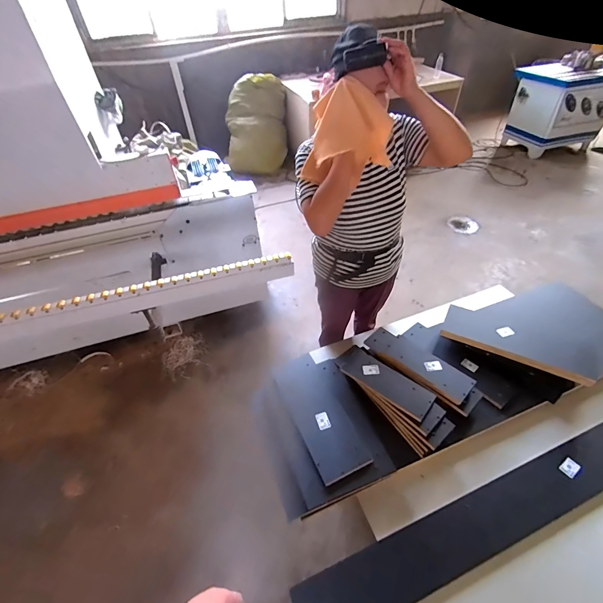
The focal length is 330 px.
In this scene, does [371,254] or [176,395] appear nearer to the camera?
[371,254]

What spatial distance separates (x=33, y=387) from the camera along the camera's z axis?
6.680 feet

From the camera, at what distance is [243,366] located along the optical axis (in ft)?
6.583

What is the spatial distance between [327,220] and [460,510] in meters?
1.032

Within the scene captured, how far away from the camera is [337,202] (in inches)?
40.32

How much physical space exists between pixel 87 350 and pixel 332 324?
1675 millimetres

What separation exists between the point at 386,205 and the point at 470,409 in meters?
0.809

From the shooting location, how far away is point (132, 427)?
6.079ft

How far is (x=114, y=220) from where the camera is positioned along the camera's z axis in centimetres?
166.4

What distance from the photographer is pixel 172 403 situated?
76.47 inches

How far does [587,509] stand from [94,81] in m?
2.836

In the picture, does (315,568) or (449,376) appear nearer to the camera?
(315,568)

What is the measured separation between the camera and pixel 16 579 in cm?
130.0

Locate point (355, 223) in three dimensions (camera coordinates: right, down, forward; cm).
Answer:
(19.2, -27.5, 117.7)

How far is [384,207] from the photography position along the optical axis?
1.147m

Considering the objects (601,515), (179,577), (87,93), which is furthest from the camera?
(87,93)

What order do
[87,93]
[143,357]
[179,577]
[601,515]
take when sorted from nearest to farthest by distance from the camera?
[601,515]
[179,577]
[87,93]
[143,357]

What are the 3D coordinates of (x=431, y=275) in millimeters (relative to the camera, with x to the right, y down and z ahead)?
(1002, -198, 2561)

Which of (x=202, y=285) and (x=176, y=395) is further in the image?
(x=176, y=395)

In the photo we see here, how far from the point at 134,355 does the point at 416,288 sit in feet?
6.571

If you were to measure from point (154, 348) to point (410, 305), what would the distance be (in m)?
1.765

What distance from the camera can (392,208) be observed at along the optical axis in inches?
45.48

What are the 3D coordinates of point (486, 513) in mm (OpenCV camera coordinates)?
(592, 678, 1065)
